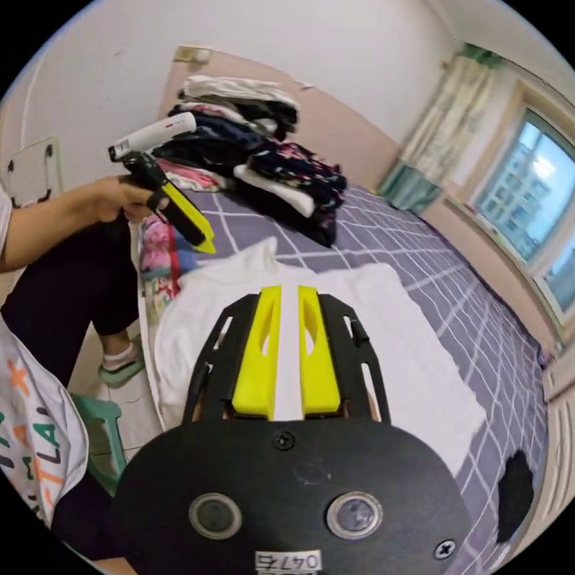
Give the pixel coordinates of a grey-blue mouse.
This photo doesn't show any grey-blue mouse.

Do you have the shirt in sight? (Y/N)
Y

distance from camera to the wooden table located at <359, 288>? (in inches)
I don't see a wooden table.

